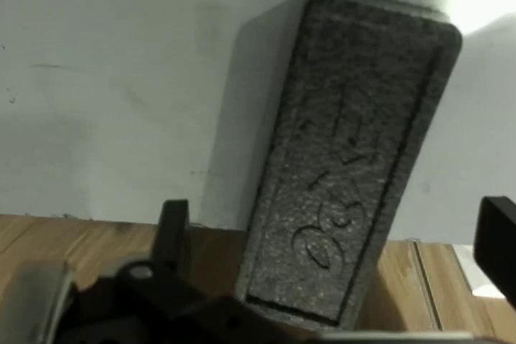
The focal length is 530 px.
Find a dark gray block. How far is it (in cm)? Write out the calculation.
Location: (349, 156)
Edges: (301, 325), (389, 0)
Size in pixels = sqrt((389 - 301)^2 + (325 - 0)^2) = 337 px
Actual size ≈ 12.4 cm
Depth = focal length * actual size / size in pixels = 530 * 12.4 / 337 = 19.5 cm
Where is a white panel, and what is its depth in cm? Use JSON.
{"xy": [68, 84], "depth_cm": 22.1}
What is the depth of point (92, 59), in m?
0.216
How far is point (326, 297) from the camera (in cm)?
20.4
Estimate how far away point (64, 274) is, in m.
0.110
